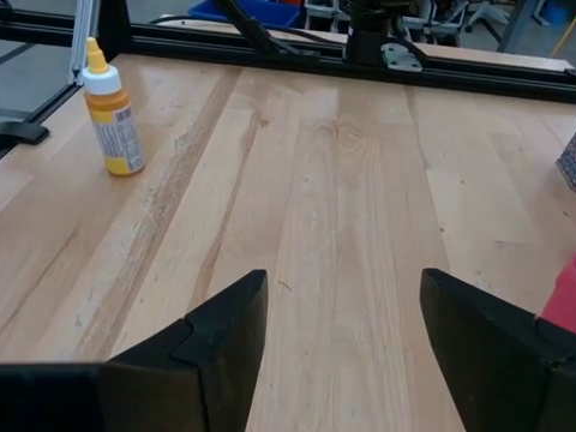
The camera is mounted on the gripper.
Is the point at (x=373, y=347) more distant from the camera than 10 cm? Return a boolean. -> true
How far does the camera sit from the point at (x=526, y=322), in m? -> 0.070 m
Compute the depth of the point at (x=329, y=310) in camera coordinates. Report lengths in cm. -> 27.6 cm
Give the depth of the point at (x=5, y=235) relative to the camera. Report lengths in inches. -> 12.3 in
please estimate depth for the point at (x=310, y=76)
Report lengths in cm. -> 56.3 cm
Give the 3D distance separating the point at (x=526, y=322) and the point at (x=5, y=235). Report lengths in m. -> 0.359 m
